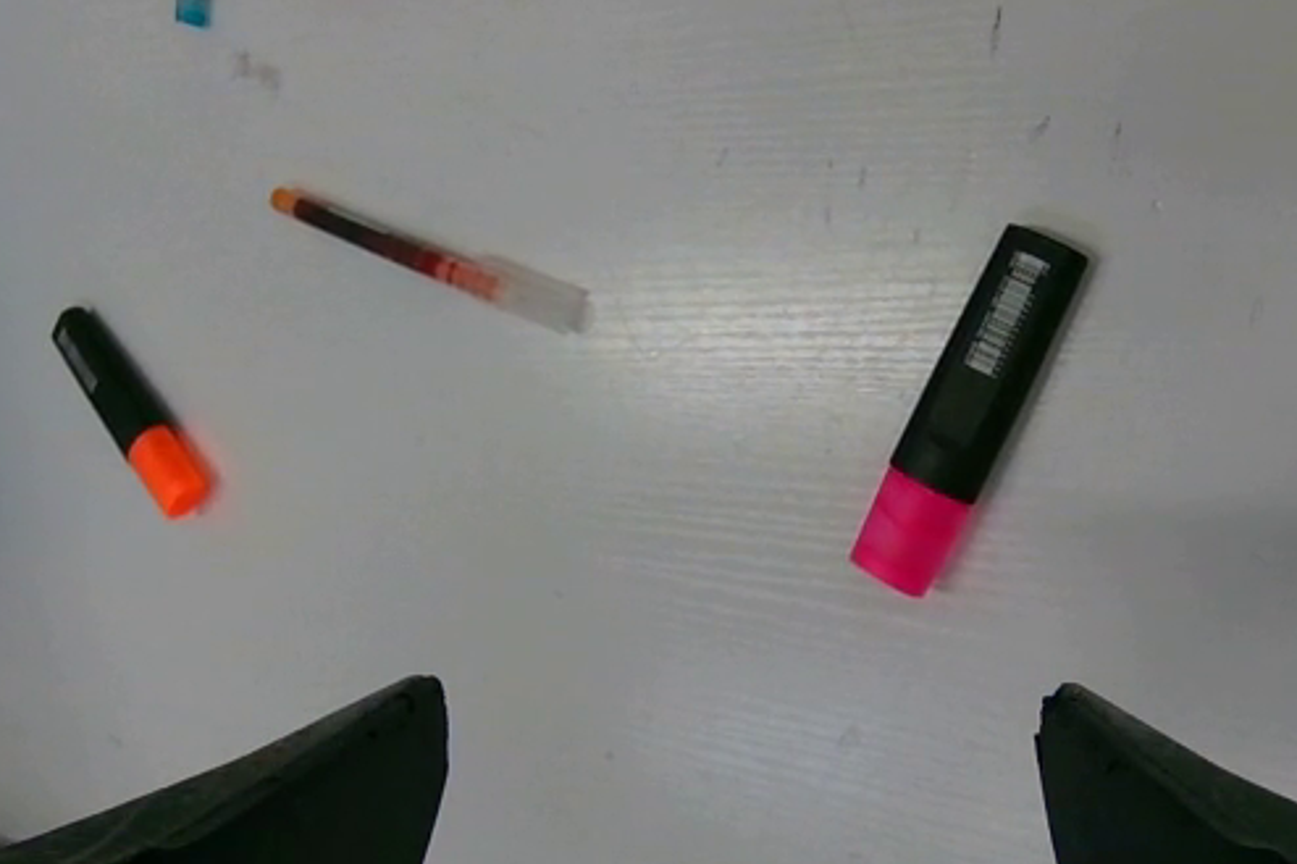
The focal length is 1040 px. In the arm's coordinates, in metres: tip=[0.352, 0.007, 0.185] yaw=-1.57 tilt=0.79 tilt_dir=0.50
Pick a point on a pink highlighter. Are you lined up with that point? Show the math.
Pink highlighter: pixel (993, 361)
Going straight down, the gripper lands at: (1018, 534)
Error right in the image ≈ -0.006 m
Error up in the image ≈ 0.049 m
Image right, in the arm's axes = (cos(yaw), sin(yaw)) = (cos(-1.57), sin(-1.57)) = (0.001, -1.000)
Image up, in the arm's axes = (-sin(yaw), cos(yaw)) = (1.000, 0.001)
Move = error right × image right + error up × image up = -0.006 × (0.001, -1.000) + 0.049 × (1.000, 0.001) = (0.049, 0.006) m
Goal = tip + move = (0.352, 0.007) + (0.049, 0.006) = (0.401, 0.013) m
Length of the move = √(0.049² + 0.006²) = 0.049 m
Lined up (within 0.02 m)? 0.049 ≥ 0.02, so no
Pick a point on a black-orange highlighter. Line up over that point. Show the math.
Black-orange highlighter: pixel (135, 413)
Going straight down, the gripper lands at: (1018, 534)
Error right in the image ≈ -0.379 m
Error up in the image ≈ 0.027 m
Image right, in the arm's axes = (cos(yaw), sin(yaw)) = (cos(-1.57), sin(-1.57)) = (0.001, -1.000)
Image up, in the arm's axes = (-sin(yaw), cos(yaw)) = (1.000, 0.001)
Move = error right × image right + error up × image up = -0.379 × (0.001, -1.000) + 0.027 × (1.000, 0.001) = (0.027, 0.379) m
Goal = tip + move = (0.352, 0.007) + (0.027, 0.379) = (0.379, 0.386) m
Length of the move = √(0.027² + 0.379²) = 0.380 m
Lined up already (within 0.02 m)? 0.380 ≥ 0.02, so no
